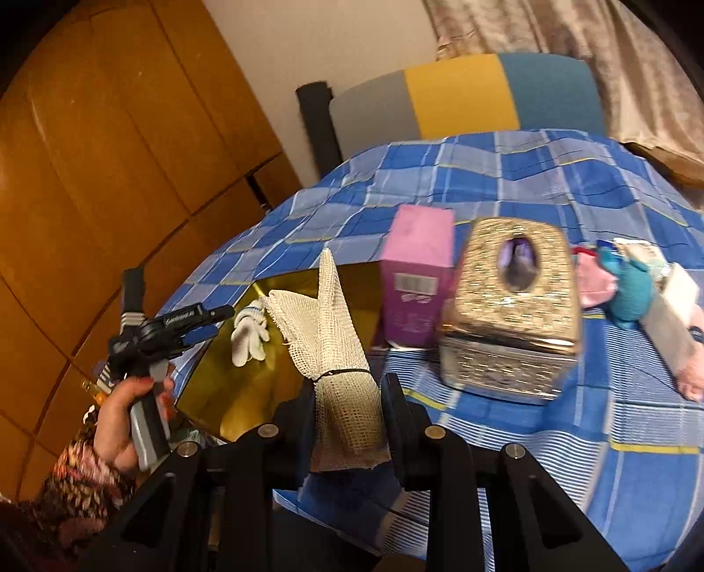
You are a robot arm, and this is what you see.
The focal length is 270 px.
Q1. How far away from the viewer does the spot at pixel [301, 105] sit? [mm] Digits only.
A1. 1044

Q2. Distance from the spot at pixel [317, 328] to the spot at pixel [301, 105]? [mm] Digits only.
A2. 1383

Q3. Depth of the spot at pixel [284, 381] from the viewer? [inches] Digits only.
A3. 13.6

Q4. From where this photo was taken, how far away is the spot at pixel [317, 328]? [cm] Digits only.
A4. 12.3

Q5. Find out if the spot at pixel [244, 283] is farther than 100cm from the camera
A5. no

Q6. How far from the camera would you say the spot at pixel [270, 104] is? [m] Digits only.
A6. 1.187

